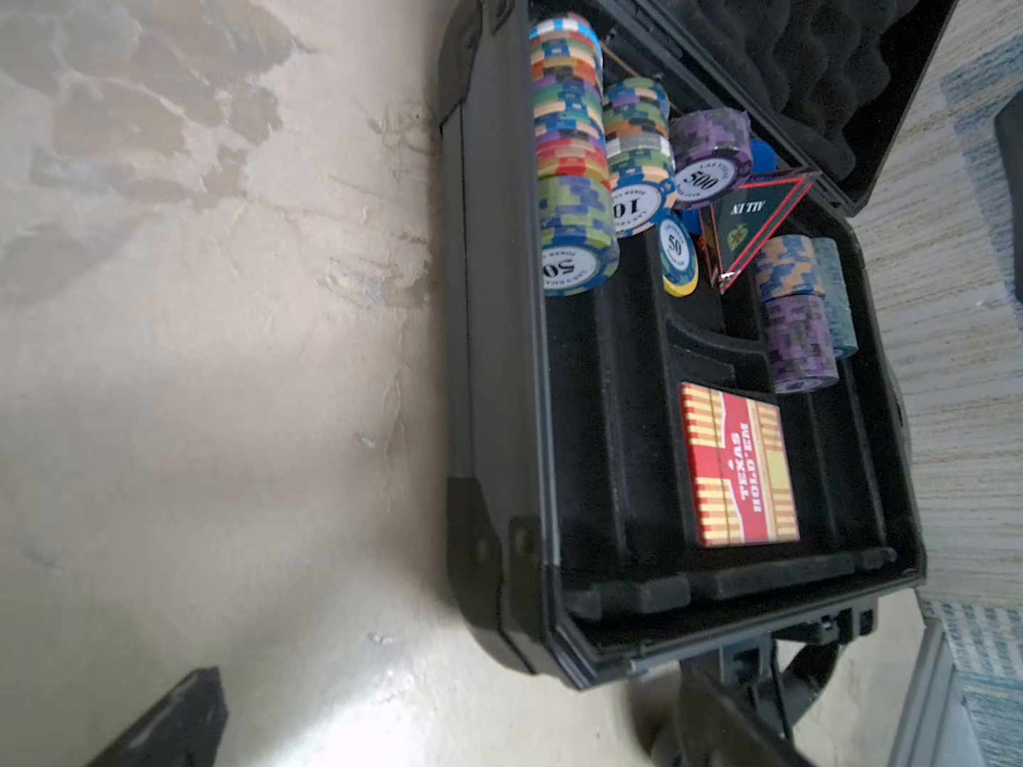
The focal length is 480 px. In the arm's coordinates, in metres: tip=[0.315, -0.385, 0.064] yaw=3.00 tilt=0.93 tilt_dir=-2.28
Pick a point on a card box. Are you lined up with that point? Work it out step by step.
Card box: pixel (742, 467)
Going straight down, the gripper lands at: (359, 653)
Gap right in the image: about 0.178 m
Gap up in the image: about 0.061 m
Image right, in the arm's axes = (cos(yaw), sin(yaw)) = (cos(3.00), sin(3.00)) = (-0.990, 0.141)
Image up, in the arm's axes = (-sin(yaw), cos(yaw)) = (-0.141, -0.990)
Move = gap right * image right + gap up * image up = 0.178 * (-0.990, 0.141) + 0.061 * (-0.141, -0.990) = (-0.185, -0.035) m
Goal = tip + move = (0.315, -0.385) + (-0.185, -0.035) = (0.130, -0.420) m
Distance to move = sqrt((-0.185)^2 + (-0.035)^2) = 0.188 m
Lined up (within 0.02 m)? 0.188 >= 0.02, so no
